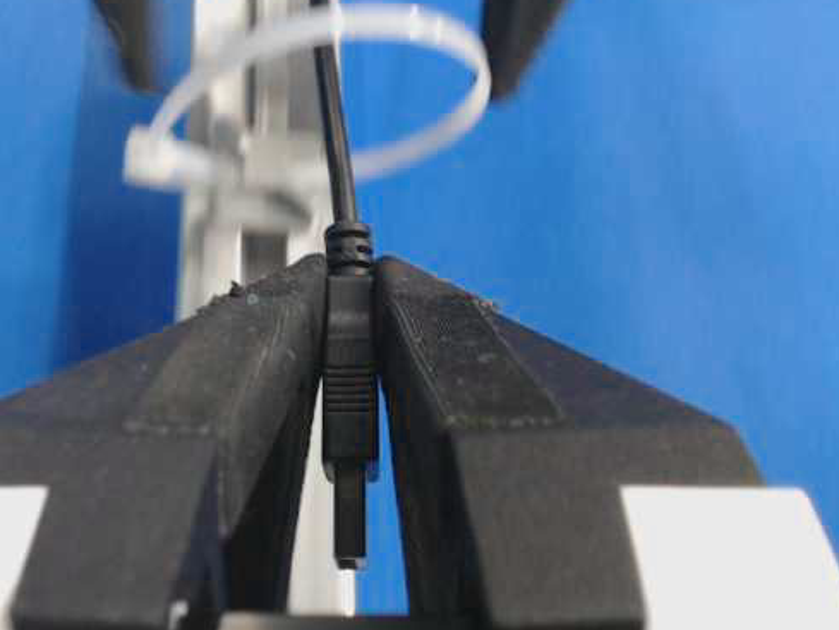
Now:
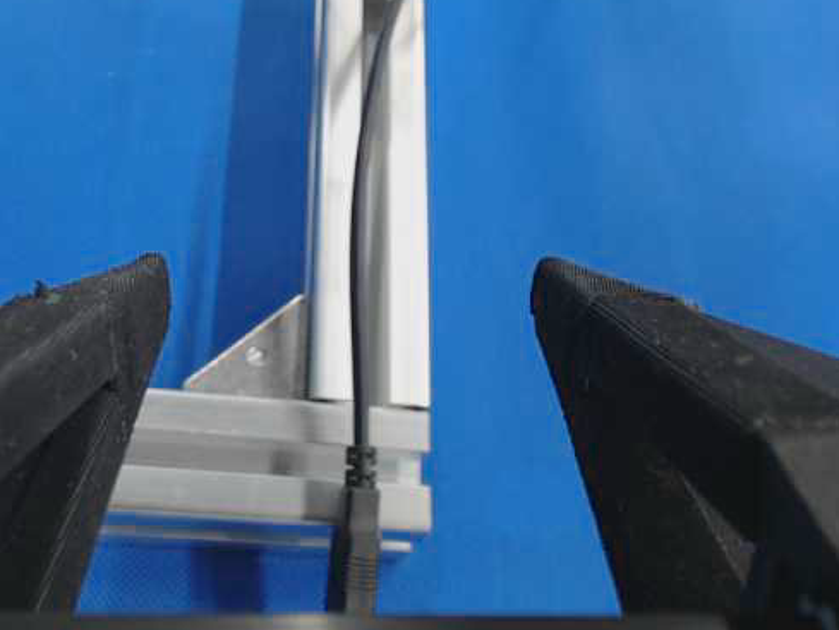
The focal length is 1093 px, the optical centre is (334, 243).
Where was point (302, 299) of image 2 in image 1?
out of view
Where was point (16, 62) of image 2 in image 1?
out of view
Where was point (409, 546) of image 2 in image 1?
out of view
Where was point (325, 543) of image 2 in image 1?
out of view
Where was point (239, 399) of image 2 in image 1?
out of view
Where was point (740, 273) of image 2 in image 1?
out of view
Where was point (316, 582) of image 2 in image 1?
out of view
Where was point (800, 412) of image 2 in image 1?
on the gripper
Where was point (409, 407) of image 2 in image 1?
out of view
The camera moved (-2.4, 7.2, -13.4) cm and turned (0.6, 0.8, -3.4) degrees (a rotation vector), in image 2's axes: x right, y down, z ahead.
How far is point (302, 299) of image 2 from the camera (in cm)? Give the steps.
Same point in image 1: out of view, so can't triangulate
Depth ≈ 27.9 cm
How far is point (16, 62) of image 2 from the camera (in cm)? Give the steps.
Same point in image 1: out of view, so can't triangulate
Depth ≈ 32.4 cm
